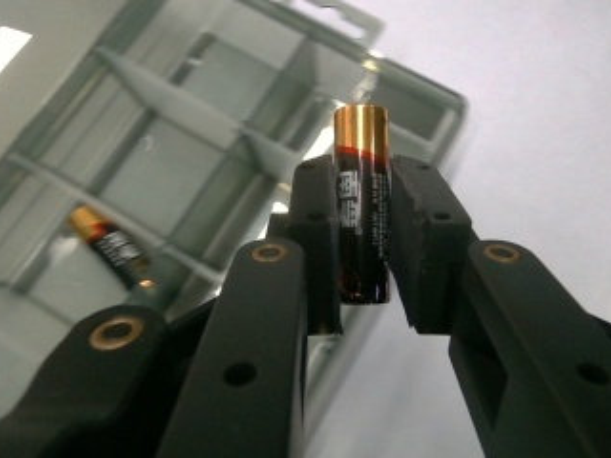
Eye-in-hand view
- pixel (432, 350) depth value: 165 millimeters
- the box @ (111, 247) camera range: 168 millimeters
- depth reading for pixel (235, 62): 199 millimeters
